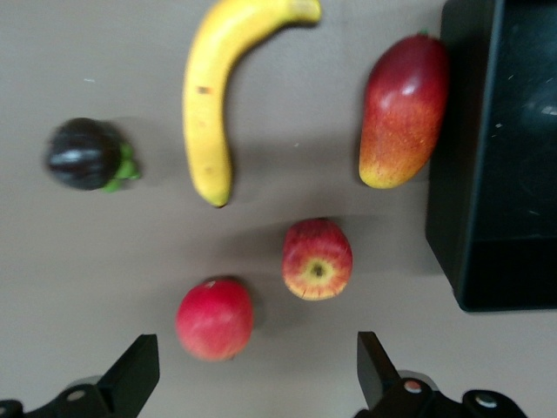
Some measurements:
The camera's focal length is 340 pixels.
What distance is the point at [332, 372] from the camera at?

It's about 41.3 cm away.

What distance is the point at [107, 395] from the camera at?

It's about 11.0 cm away.

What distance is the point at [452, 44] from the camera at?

It's about 25.0 cm away.

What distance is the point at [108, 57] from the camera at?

It's about 29.2 cm away.

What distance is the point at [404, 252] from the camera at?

It's about 35.0 cm away.

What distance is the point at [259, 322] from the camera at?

It's about 38.9 cm away.

